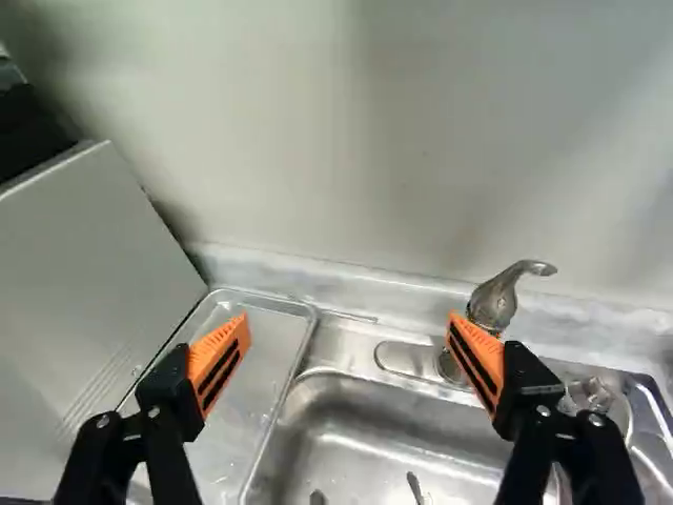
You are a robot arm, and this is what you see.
Q: Say the depth of pixel (256,481). Answer in a sentence.
A: Measured from the camera, pixel (256,481) is 12 inches away.
Q: Say the depth of pixel (181,479). Answer in a sentence.
A: Measured from the camera, pixel (181,479) is 3 inches away.
Q: Say the depth of pixel (455,309). Answer in a sentence.
A: Measured from the camera, pixel (455,309) is 16 inches away.
Q: Say the depth of pixel (194,121). Answer in a sentence.
A: Measured from the camera, pixel (194,121) is 13 inches away.
Q: Say the depth of pixel (498,130). Answer in a sentence.
A: Measured from the camera, pixel (498,130) is 10 inches away.
Q: Say the depth of pixel (370,261). Answer in a sentence.
A: Measured from the camera, pixel (370,261) is 17 inches away.
Q: I want to know how far pixel (154,271) is from the camera. Answer in a sentence.
A: The camera depth at pixel (154,271) is 15 inches.
Q: Taking depth into account, what's the distance between pixel (370,261) and pixel (256,481)? Answer in a sentence.
A: The vector from pixel (370,261) to pixel (256,481) has a length of 13 inches.
